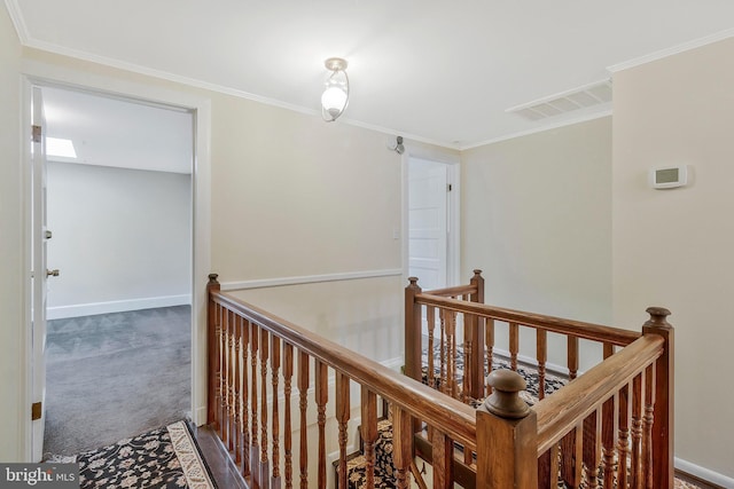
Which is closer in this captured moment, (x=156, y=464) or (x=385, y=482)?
(x=156, y=464)

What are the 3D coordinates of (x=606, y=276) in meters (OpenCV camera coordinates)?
(1.95, 0.26, 2.74)

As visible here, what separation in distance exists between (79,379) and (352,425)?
2407mm

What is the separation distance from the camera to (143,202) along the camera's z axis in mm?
5527

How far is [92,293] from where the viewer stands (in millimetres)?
5168

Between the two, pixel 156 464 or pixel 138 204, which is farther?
pixel 138 204

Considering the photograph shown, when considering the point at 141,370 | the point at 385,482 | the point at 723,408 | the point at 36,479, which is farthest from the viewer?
the point at 141,370

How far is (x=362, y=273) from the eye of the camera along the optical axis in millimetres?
3012

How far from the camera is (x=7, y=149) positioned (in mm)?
1474

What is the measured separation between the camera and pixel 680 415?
185 centimetres

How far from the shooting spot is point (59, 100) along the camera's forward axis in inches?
103

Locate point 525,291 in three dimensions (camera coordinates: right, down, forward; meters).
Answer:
(1.55, 0.46, 3.27)

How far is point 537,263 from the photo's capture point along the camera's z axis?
318cm

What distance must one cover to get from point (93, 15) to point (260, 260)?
157 cm

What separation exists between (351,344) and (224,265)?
1.28 metres

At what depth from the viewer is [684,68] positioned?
1.83 m

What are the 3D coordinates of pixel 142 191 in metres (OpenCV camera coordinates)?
(-3.67, -0.86, 5.50)

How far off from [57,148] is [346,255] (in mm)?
4065

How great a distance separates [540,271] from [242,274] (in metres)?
2.63

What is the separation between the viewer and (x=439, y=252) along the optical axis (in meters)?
3.91

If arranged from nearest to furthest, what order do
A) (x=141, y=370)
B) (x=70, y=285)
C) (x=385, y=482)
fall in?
1. (x=385, y=482)
2. (x=141, y=370)
3. (x=70, y=285)

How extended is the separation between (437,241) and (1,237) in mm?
3469
